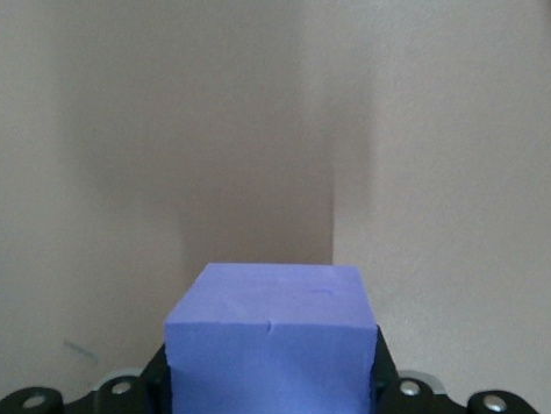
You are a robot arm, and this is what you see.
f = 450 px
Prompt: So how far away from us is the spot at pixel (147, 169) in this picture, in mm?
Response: 221

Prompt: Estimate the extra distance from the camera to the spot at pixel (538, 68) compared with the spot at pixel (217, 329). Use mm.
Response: 72

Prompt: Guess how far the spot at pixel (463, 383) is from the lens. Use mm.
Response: 225

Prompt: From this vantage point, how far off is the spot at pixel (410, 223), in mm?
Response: 214

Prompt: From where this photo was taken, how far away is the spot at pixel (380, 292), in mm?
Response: 221

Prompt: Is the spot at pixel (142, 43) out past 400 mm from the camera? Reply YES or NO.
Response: NO

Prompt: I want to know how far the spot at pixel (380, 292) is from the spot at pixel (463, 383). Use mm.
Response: 64

